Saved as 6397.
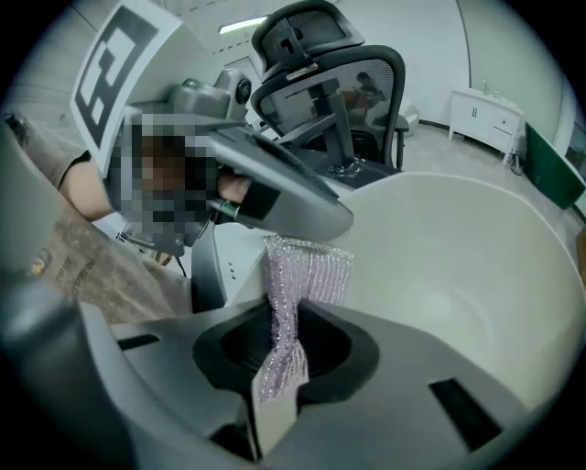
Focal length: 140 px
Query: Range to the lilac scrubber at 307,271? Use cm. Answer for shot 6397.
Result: 10 cm
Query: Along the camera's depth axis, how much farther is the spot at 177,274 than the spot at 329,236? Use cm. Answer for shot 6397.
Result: 13 cm
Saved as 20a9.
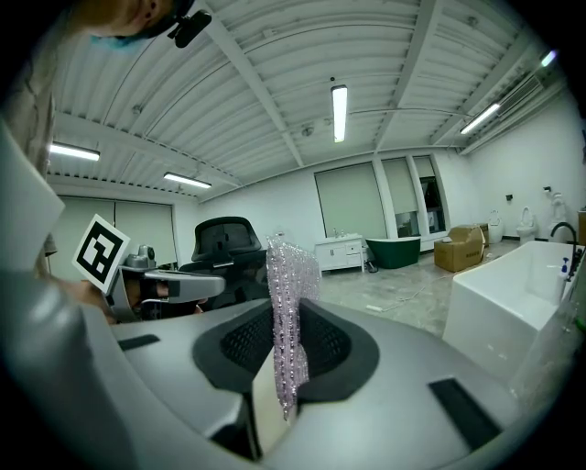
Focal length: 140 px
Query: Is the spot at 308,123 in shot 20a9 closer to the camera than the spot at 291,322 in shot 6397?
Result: no
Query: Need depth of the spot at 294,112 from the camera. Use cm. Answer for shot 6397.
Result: 40 cm
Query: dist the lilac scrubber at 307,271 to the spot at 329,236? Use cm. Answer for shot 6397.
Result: 3 cm
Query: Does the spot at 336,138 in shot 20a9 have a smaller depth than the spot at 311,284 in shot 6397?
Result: no
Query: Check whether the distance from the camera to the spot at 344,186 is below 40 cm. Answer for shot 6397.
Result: yes
